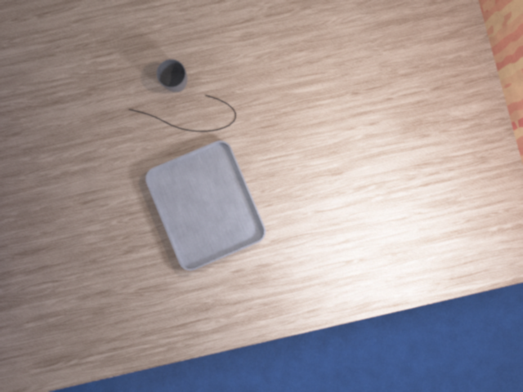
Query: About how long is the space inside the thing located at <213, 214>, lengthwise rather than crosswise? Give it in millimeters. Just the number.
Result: 296
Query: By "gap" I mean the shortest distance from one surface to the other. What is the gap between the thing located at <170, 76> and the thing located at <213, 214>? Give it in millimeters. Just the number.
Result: 174
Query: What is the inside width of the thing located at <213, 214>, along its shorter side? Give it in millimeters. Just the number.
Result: 246
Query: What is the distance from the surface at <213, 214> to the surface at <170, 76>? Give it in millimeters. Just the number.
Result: 420
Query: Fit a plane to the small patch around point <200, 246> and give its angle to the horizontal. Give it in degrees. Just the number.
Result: 0
